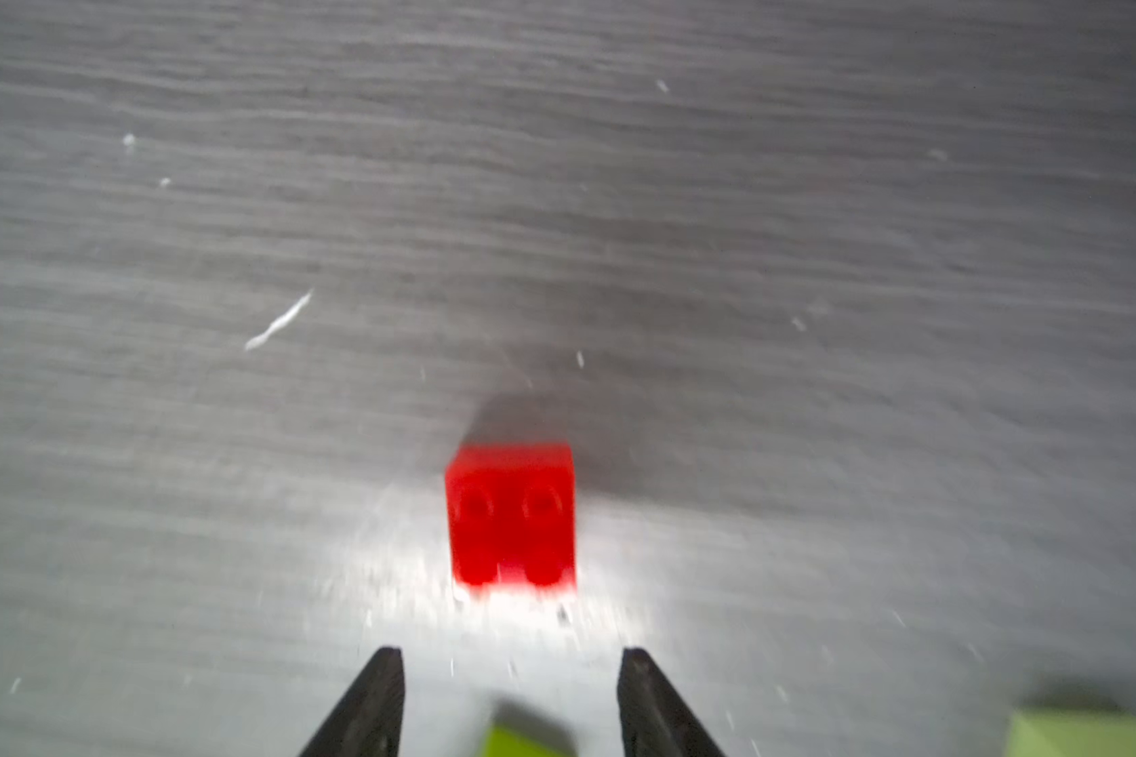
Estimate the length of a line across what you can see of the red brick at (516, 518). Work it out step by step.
Physical size ≈ 3.2 cm
Opposite edges: (447, 519), (576, 518)
Size in pixels = sqrt((576 - 447)^2 + (519 - 518)^2) = 129 px
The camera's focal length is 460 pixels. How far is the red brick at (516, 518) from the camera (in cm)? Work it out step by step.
Distance from the camera = focal length * physical size / size in pixels = 460 * 3.2 / 129 = 11.4 cm
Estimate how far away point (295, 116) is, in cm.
11.8
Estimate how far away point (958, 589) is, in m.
0.128
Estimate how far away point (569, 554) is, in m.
0.112
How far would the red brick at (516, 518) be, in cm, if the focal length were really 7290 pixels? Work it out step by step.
Distance from the camera = focal length * physical size / size in pixels = 7290 * 3.2 / 129 = 180.8 cm
